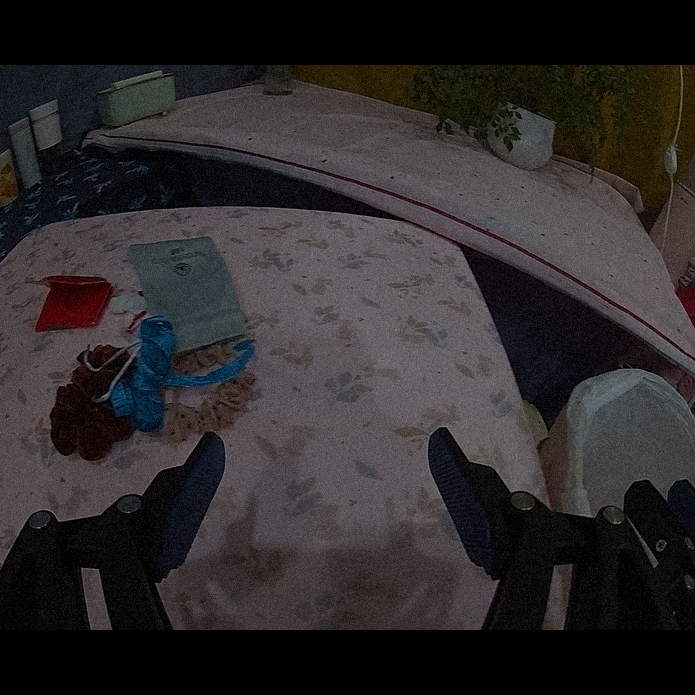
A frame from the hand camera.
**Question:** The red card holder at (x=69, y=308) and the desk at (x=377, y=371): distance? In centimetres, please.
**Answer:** ~29.0 cm

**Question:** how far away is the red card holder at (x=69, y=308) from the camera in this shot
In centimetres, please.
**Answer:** ~24.4 cm

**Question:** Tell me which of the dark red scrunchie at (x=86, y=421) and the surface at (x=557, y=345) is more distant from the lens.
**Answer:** The surface at (x=557, y=345)

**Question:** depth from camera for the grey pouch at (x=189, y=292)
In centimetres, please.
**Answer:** ~23.2 cm

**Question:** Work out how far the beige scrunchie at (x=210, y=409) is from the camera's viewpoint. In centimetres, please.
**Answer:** ~20.5 cm

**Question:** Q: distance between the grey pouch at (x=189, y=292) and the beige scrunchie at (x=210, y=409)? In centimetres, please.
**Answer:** ~9.0 cm

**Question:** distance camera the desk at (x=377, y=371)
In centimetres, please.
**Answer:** ~26.0 cm

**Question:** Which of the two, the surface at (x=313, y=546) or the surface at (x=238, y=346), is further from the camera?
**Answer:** The surface at (x=238, y=346)

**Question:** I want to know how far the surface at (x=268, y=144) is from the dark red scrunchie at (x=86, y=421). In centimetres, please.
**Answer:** ~46.0 cm

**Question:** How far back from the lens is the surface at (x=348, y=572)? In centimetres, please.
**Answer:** ~16.4 cm

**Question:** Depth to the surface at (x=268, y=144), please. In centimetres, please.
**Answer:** ~45.2 cm

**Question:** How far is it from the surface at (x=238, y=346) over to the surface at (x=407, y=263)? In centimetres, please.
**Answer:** ~20.5 cm

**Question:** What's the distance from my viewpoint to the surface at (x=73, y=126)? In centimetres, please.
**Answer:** ~53.7 cm

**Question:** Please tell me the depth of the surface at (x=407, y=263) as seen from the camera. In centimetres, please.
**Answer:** ~35.8 cm

